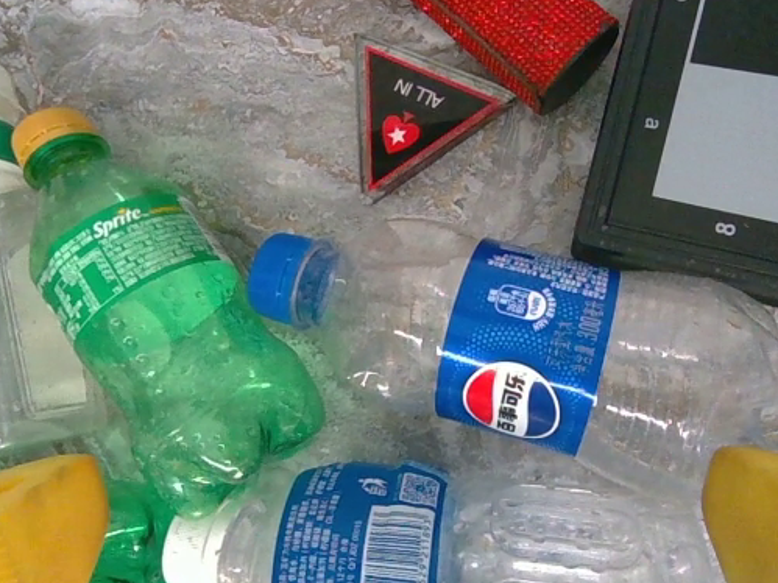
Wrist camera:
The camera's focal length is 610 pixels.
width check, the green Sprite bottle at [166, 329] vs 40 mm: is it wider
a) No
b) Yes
b)
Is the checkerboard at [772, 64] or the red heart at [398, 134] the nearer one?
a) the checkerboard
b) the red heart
a)
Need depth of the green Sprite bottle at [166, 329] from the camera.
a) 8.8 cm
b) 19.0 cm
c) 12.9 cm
b)
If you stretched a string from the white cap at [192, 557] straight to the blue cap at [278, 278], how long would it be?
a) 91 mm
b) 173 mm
a)
